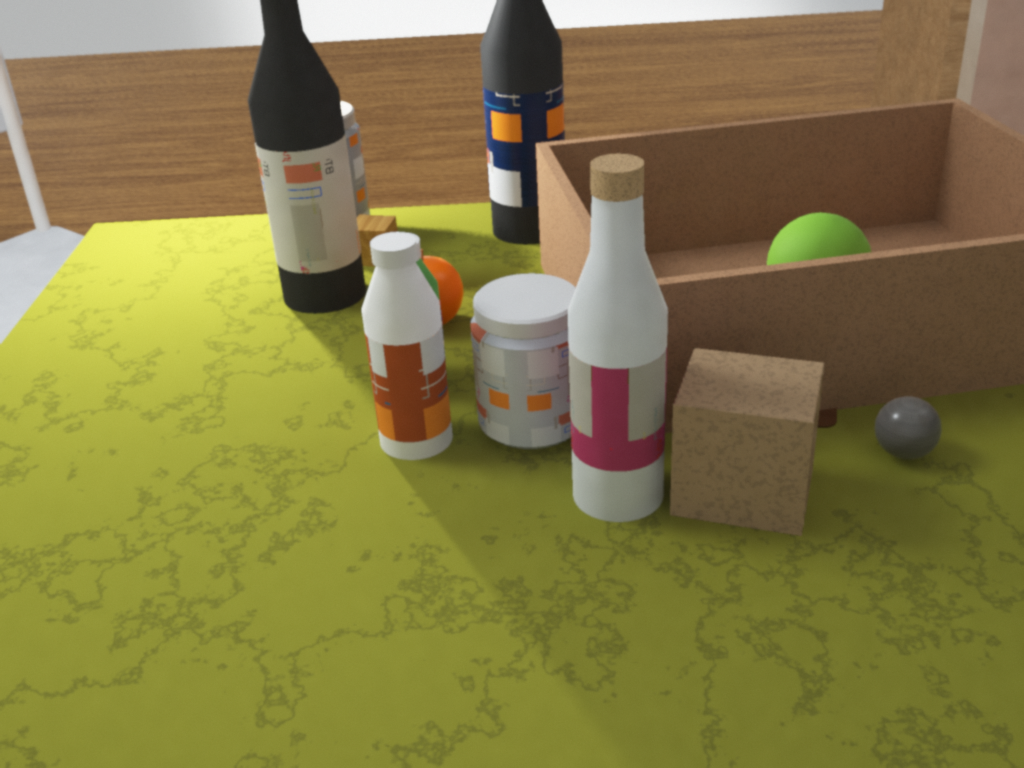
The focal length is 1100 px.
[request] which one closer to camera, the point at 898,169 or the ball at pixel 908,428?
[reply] the ball at pixel 908,428
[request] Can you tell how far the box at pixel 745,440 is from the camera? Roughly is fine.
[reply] 26 inches
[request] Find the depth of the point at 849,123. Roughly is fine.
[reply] 40 inches
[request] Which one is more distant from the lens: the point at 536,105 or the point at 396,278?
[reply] the point at 536,105
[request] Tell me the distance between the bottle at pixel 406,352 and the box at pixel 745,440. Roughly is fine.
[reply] 9 inches
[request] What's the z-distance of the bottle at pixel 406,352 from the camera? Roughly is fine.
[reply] 29 inches
